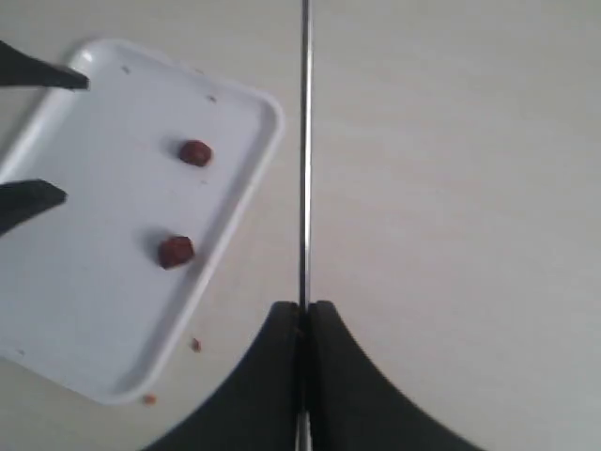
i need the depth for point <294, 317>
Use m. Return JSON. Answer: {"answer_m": 0.11}
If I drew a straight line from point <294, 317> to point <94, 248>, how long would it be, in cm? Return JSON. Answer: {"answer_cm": 29}
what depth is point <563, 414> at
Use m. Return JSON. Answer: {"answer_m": 0.32}
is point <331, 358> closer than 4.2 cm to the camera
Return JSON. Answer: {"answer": false}
